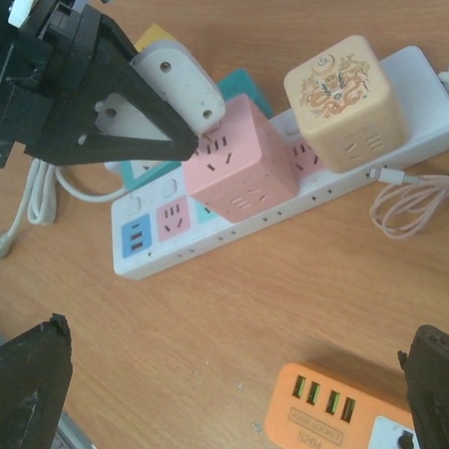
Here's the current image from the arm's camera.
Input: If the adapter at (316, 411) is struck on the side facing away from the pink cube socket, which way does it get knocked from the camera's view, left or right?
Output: left
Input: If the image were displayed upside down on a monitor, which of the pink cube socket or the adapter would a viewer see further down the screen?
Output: the pink cube socket
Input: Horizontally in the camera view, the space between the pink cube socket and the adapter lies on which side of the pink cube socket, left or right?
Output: right
